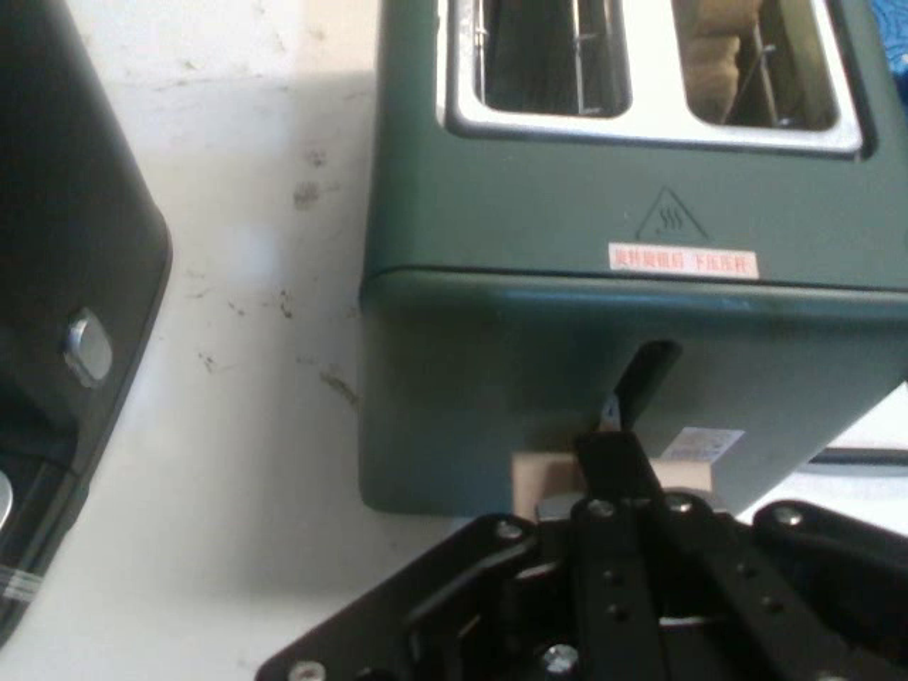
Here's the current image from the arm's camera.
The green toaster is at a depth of 0.179 m.
